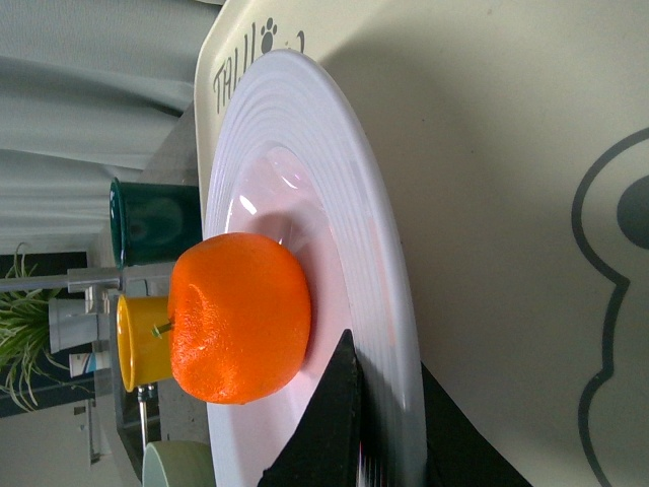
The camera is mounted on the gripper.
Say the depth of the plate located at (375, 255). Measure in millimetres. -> 71
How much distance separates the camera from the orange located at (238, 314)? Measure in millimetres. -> 147
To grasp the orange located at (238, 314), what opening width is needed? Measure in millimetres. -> 57
